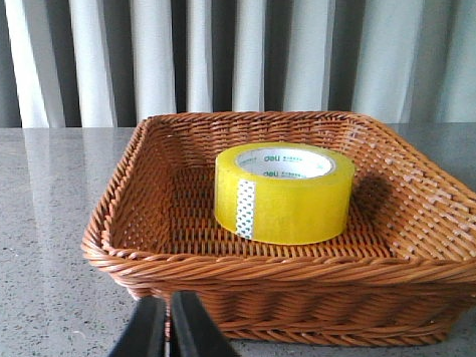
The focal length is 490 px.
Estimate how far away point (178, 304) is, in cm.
10.3
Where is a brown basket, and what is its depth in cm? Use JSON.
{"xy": [413, 261], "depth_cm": 24.7}
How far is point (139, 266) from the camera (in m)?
0.252
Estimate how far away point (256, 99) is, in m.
0.745
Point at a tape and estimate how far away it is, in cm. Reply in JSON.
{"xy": [281, 193], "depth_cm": 36.5}
